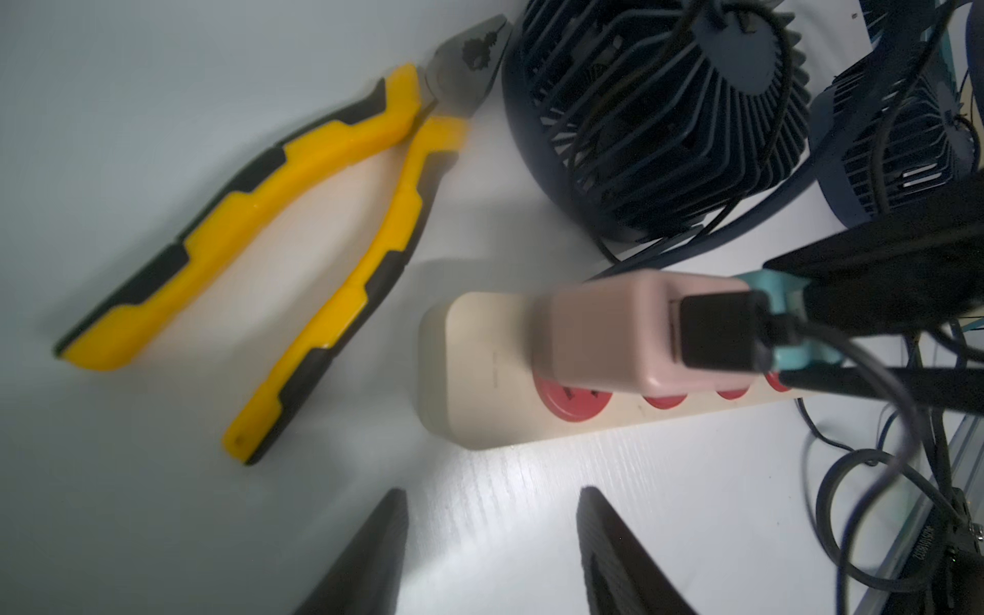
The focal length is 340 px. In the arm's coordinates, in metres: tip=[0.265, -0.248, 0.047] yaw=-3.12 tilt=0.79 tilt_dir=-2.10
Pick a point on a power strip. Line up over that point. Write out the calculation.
Power strip: at (483, 406)
Where the gripper would land: (448, 470)
Error right in the image ≈ 0.000 m
Error up in the image ≈ 0.023 m
Image right, in the arm's axes = (cos(yaw), sin(yaw)) = (cos(-3.12), sin(-3.12)) = (-1.000, -0.022)
Image up, in the arm's axes = (-sin(yaw), cos(yaw)) = (0.022, -1.000)
Move = error right × image right + error up × image up = 0.000 × (-1.000, -0.022) + 0.023 × (0.022, -1.000) = (0.001, -0.023) m
New position = tip + move = (0.265, -0.248) + (0.001, -0.023) = (0.266, -0.271) m
Length of the move = √(0.001² + (-0.023)²) = 0.023 m
Lined up to begin with (within 0.02 m)? 0.023 ≥ 0.02, so no
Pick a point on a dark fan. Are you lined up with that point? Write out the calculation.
Dark fan: at (671, 129)
Where the gripper would land: (448, 470)
Error right in the image ≈ 0.054 m
Error up in the image ≈ 0.108 m
Image right, in the arm's axes = (cos(yaw), sin(yaw)) = (cos(-3.12), sin(-3.12)) = (-1.000, -0.022)
Image up, in the arm's axes = (-sin(yaw), cos(yaw)) = (0.022, -1.000)
Move = error right × image right + error up × image up = 0.054 × (-1.000, -0.022) + 0.108 × (0.022, -1.000) = (-0.052, -0.109) m
New position = tip + move = (0.265, -0.248) + (-0.052, -0.109) = (0.213, -0.357) m
Length of the move = √((-0.052)² + (-0.109)²) = 0.121 m
Lined up (within 0.02 m)? 0.121 ≥ 0.02, so no
